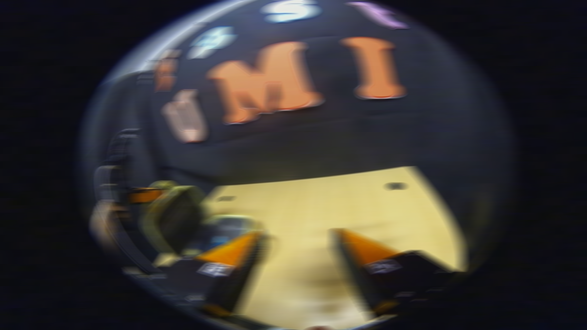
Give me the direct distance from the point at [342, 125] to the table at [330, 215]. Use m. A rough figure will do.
0.35
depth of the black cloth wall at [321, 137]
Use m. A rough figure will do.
0.52
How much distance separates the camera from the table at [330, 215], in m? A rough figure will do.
0.45
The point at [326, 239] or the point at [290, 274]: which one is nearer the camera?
point at [290, 274]
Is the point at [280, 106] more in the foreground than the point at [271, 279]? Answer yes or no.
no
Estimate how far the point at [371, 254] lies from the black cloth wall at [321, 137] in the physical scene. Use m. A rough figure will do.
0.49
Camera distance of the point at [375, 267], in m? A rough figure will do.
0.06
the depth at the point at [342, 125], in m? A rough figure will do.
0.48
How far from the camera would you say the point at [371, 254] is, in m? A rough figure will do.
0.08
